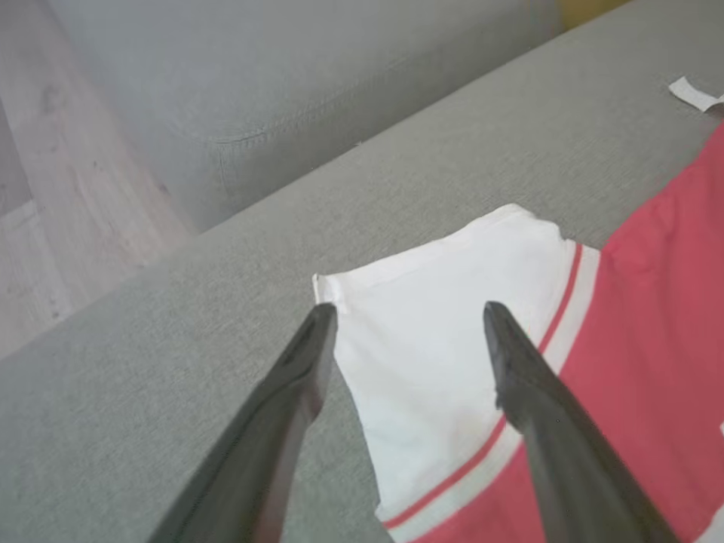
Point (353, 272): more than 0.33 metres from the lens or not?
no

depth of point (693, 164)
Answer in a sentence.
It's 0.224 metres away.

Camera distance of point (418, 101)? Tell me briefly.
Estimated at 0.432 metres.

If you measured from the camera, would point (374, 56) or point (685, 476) be closer? Answer in a sentence.
The nearer one is point (685, 476).

What's the distance from my viewpoint to point (18, 32)? Tell me briefly.
Close to 1.317 metres.

